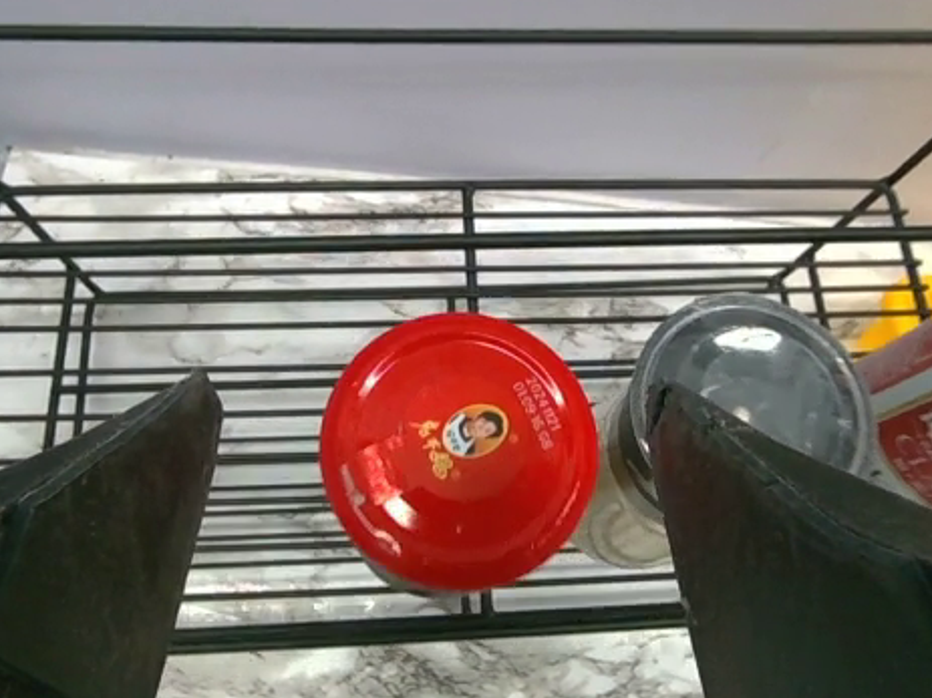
Operator: Scanning the image from right to left, is the metal lid @ [747, 353] passed before the red-lidded jar @ [457, 427]? Answer in JSON.
Robot: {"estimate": "yes"}
Operator: Suppose the camera faces due south. Is the red-lidded jar @ [457, 427] on the west or east side of the metal lid @ [747, 353]? Answer in JSON.
Robot: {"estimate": "east"}
